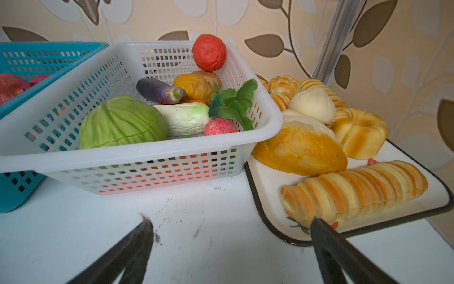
**Should the TCP slide left or right to align with the bread tray at pixel (267,179)?**
Aligning the TCP with the bread tray at pixel (267,179) requires a shift to the right.

**What is the distance between the camera and the bread tray at pixel (267,179)?**
Looking through the camera, the bread tray at pixel (267,179) is about 228 millimetres away.

